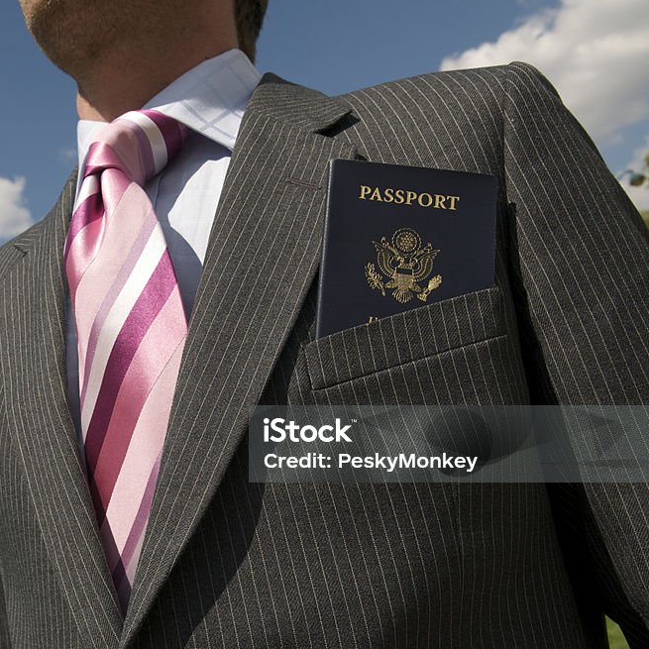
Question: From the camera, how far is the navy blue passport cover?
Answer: 625 millimeters

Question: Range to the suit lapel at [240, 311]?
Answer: 620 millimeters

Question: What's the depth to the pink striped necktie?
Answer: 648 millimeters

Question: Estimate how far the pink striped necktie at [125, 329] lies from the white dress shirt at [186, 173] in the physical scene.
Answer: 123 millimeters

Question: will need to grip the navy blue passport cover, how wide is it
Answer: 78 millimeters

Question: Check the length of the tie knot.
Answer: 60 millimeters

